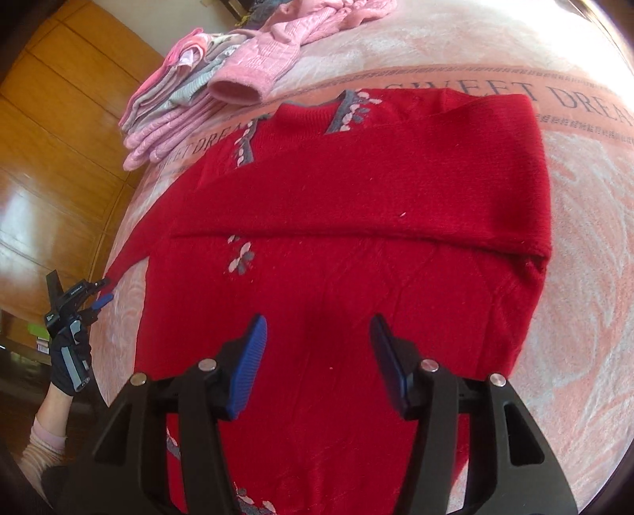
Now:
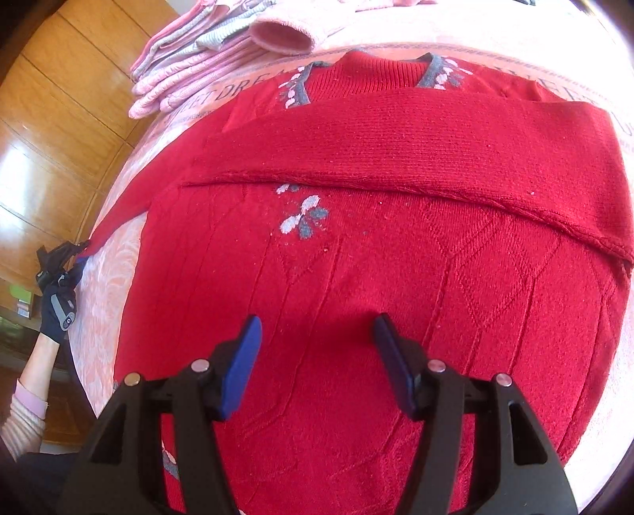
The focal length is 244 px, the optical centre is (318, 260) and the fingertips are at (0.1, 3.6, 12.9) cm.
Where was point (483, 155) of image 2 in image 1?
[363, 190]
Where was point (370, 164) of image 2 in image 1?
[279, 215]
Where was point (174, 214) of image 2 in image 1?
[167, 259]
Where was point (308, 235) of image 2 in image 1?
[243, 272]
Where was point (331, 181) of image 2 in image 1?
[255, 232]
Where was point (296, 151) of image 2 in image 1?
[238, 209]
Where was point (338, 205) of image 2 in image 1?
[260, 249]
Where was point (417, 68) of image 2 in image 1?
[327, 113]
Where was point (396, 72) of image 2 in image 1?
[312, 120]
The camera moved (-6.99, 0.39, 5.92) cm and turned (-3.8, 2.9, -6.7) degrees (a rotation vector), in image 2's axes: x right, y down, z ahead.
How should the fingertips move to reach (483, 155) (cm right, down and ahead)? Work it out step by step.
Same point in image 1: (363, 190)
Lens distortion: too large to triangulate
Depth ~ 11.5 cm
Right of the camera ~ 10.2 cm
Down from the camera ~ -6.5 cm
Offset = (right, down, depth) - fingertips = (10.2, -6.5, 11.5) - (0.1, 3.6, 12.9) = (10.1, -10.1, -1.4) cm
Between the fingers? no
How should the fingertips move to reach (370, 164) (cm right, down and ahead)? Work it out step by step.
Same point in image 1: (279, 215)
Lens distortion: small
Corrected for the turn = (279, 215) rotated by (3.8, -2.9, 6.7) degrees = (272, 192)
Disparity in x = 272 - 370 = -98 px
Pixels from centre = 272 - 318 = -46 px
Depth = (focal length * move right - pixels from centre * move ahead) / disparity = (244 * (-6.99) - (-46) * 5.92) / (-98) = (-1705.56 - (-272.32)) / (-98) = -1433.24 / (-98) = 14.6 cm
Right of the camera ~ 3.4 cm
Down from the camera ~ -6.2 cm
Offset = (right, down, depth) - fingertips = (3.4, -6.2, 14.6) - (0.1, 3.6, 12.9) = (3.3, -9.8, 1.7) cm
Between the fingers? no
